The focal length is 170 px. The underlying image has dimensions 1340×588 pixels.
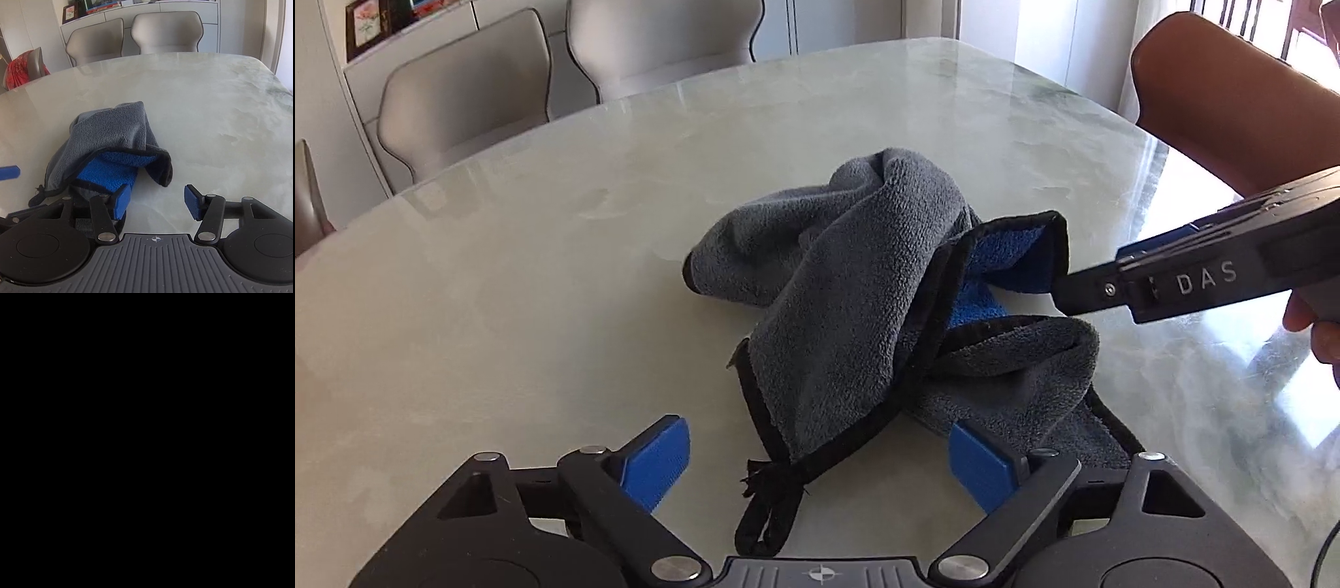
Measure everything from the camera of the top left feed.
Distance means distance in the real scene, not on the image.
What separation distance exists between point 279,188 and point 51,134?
1.394 ft

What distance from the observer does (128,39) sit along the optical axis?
102.4cm

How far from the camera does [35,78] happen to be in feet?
3.023

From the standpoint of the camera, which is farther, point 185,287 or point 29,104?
point 29,104

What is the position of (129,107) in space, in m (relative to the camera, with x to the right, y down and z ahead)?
(-0.024, -0.054, 0.229)

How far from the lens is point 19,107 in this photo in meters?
0.481

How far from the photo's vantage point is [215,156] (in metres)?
0.226

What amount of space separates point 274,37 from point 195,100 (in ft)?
3.619

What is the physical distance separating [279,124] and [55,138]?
44.7cm

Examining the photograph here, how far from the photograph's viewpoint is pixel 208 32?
0.974m

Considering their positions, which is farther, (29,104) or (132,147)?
(29,104)

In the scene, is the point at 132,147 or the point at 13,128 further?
the point at 13,128

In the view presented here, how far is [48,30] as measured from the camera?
1.021m

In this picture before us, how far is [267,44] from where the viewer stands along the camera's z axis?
84.4 cm

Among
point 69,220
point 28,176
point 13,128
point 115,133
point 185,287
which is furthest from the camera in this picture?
point 13,128

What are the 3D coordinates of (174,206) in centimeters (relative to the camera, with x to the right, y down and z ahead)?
(3.2, 7.1, 18.9)

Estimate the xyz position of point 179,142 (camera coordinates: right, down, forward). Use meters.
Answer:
(0.050, -0.007, 0.254)

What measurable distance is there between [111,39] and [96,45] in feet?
0.414

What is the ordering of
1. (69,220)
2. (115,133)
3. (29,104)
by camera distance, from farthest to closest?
(29,104)
(115,133)
(69,220)

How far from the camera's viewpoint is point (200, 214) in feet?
0.299

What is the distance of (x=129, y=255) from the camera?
4.8cm

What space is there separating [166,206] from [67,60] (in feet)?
5.086

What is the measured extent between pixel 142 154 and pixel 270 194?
0.175 meters
